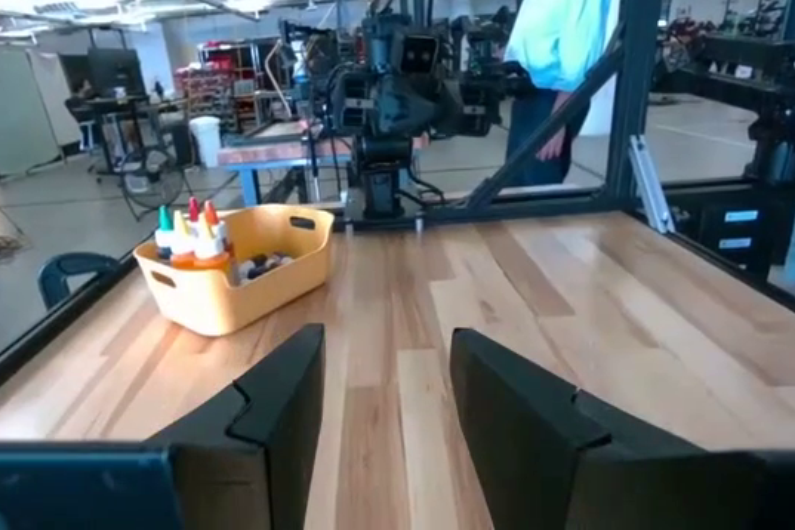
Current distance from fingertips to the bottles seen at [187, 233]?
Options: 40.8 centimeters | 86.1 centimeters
40.8 centimeters

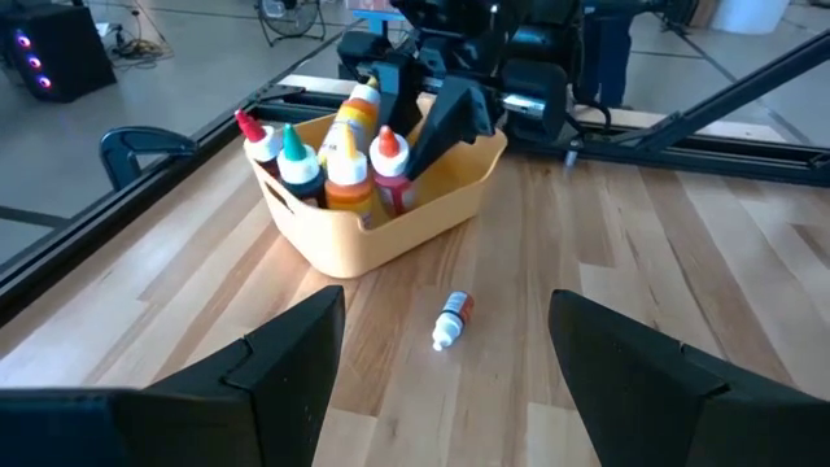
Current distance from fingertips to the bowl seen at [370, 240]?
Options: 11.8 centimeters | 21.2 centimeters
21.2 centimeters

